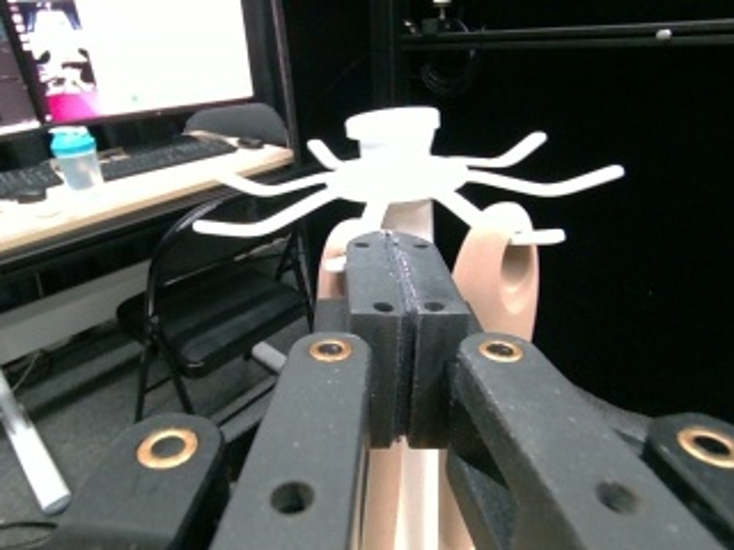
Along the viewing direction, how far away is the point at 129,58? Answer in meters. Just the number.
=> 1.41
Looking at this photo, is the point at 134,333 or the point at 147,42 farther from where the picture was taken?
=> point at 147,42
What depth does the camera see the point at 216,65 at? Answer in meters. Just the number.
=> 1.60
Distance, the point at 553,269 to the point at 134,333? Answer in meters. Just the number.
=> 1.10
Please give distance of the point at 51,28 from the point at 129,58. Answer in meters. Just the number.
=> 0.20
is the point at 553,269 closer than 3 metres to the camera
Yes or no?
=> yes
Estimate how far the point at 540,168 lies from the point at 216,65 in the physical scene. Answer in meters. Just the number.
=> 1.06
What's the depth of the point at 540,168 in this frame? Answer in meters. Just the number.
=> 1.26
